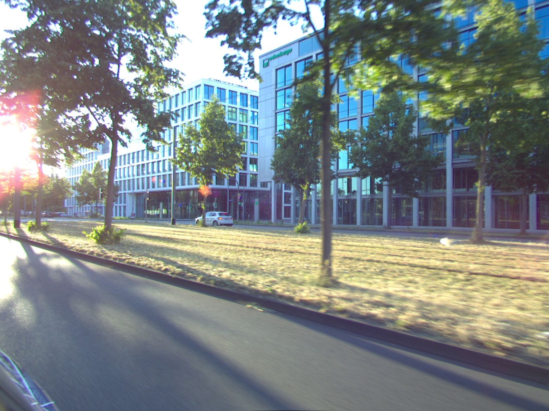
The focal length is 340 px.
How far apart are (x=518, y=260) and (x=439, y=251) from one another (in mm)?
2479

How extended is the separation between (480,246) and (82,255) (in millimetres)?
13983

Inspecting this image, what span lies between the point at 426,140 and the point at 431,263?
72.8ft

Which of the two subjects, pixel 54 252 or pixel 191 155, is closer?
pixel 54 252

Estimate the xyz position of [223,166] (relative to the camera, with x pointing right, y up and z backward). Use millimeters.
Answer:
(-3817, 2890, -26234)

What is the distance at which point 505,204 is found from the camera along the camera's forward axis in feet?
112

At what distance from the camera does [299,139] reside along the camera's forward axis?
67.5ft

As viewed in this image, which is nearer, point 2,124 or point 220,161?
point 2,124

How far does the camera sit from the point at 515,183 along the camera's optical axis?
73.2ft

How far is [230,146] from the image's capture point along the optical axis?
90.5 ft

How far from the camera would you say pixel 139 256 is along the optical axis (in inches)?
371

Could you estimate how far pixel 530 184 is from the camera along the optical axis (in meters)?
23.2

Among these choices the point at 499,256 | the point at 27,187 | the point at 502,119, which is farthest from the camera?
the point at 27,187

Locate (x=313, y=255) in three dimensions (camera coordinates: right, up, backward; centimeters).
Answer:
(118, -145, -1020)

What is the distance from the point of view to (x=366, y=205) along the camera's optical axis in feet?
150

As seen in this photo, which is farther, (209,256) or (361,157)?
(361,157)

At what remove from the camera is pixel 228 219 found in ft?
100

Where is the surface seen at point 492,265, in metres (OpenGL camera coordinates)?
(5.26, -1.41, -8.02)

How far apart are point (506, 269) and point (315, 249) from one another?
18.9 ft

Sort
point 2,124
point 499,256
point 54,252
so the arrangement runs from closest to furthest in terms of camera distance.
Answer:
point 499,256 → point 54,252 → point 2,124

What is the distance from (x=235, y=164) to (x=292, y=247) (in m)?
15.6

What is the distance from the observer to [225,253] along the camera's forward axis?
11.0m

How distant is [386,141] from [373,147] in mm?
1286
